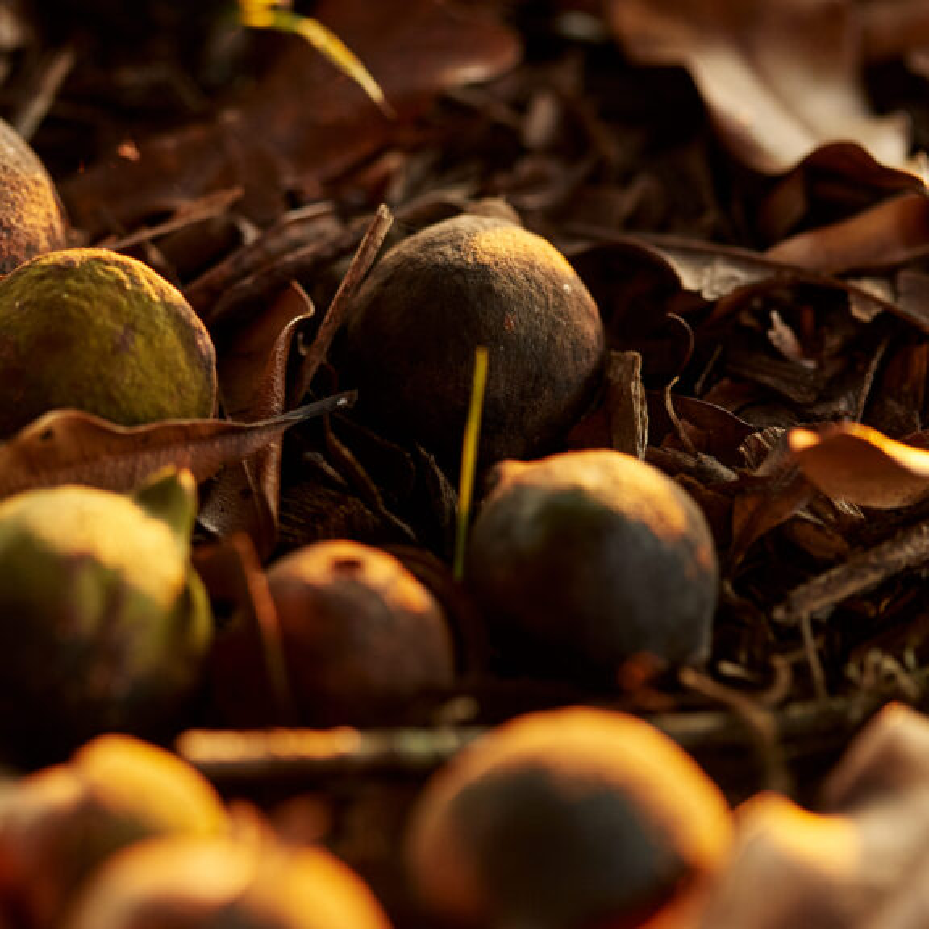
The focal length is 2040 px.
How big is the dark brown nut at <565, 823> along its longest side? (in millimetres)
~25mm
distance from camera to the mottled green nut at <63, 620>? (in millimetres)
~175mm
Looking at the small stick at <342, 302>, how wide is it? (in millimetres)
~2mm
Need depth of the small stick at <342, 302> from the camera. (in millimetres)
~230mm
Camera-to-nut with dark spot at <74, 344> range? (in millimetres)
~205mm
